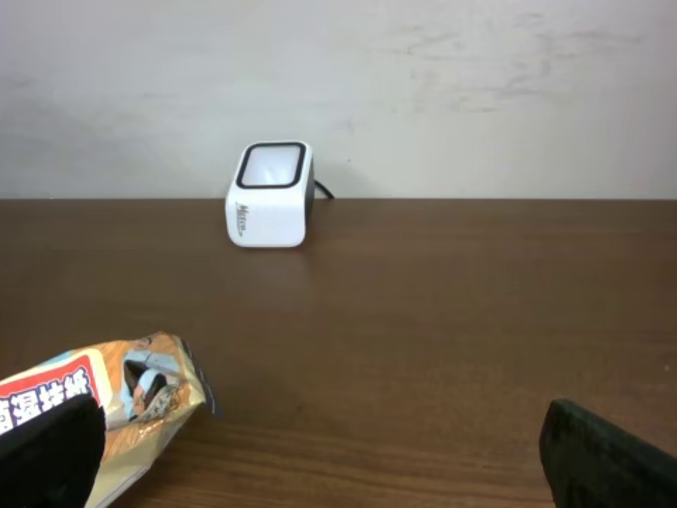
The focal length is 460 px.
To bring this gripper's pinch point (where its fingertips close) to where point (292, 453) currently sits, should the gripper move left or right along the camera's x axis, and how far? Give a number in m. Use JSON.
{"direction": "left", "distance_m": 0.025}

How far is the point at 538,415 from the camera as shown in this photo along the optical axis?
0.998 feet

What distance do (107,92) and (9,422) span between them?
0.502 meters

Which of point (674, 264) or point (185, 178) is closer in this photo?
point (674, 264)

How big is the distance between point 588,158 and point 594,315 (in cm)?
26.4

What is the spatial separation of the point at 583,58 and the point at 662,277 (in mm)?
256

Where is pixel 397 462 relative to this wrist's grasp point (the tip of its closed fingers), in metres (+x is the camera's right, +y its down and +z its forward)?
(0.039, 0.092, 0.184)

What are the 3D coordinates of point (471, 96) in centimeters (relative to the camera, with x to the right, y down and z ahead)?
(16.0, -18.9, 55.5)

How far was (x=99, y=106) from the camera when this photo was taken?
2.041ft

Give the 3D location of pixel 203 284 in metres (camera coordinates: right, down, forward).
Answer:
(-0.139, 0.031, 0.466)

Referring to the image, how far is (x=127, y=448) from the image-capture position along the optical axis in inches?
8.92

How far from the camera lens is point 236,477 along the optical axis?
27.3cm

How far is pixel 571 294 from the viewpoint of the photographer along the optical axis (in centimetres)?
42.1

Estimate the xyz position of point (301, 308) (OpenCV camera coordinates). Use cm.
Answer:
(-3.5, 5.0, 42.0)

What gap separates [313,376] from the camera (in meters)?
0.345

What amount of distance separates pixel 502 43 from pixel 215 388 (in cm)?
47.6

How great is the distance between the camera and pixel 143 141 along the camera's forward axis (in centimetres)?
64.0

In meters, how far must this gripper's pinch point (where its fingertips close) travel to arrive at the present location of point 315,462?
0.208

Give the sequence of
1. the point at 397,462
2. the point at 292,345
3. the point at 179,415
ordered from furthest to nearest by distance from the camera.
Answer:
the point at 292,345, the point at 397,462, the point at 179,415

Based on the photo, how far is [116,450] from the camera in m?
0.224

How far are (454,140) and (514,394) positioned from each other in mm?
358

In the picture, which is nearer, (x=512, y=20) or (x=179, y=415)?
(x=179, y=415)

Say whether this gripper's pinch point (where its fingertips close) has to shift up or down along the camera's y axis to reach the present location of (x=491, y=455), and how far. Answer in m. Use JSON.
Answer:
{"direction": "down", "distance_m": 0.087}

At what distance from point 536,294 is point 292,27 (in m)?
0.405

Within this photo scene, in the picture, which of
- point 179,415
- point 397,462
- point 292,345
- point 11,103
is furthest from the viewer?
point 11,103

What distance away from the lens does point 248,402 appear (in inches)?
12.75

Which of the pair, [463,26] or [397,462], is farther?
[463,26]
